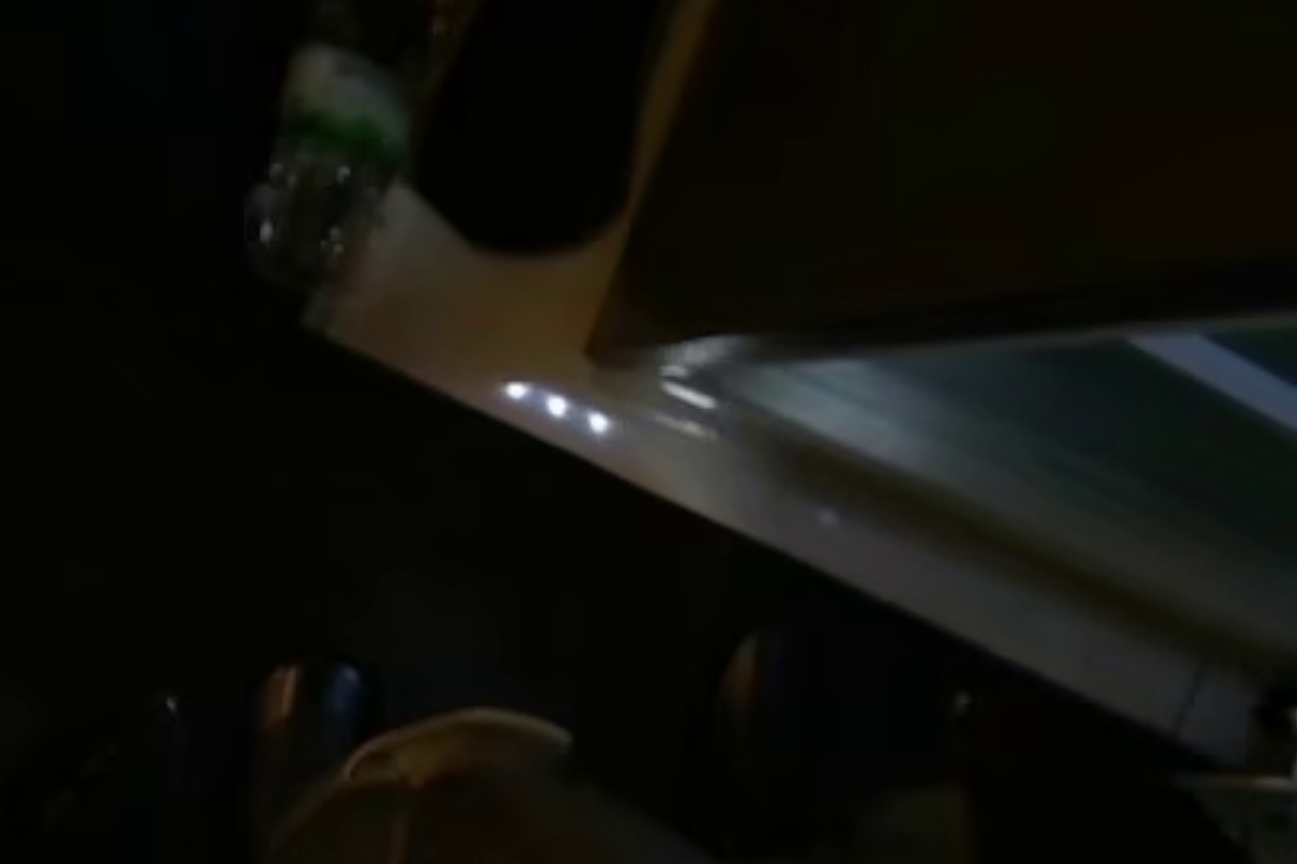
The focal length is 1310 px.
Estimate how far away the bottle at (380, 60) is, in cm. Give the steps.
True span ≈ 4.5 cm
Endpoints: (313, 39), (423, 74)
Span in the image = √((423 − 313)² + (74 − 39)²) = 115 px
Depth = focal length × true span ÷ span in the image = 1310 × 4.5 ÷ 115 = 51.3 cm
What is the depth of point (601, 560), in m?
0.62
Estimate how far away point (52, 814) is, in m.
0.08
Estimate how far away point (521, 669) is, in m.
0.62
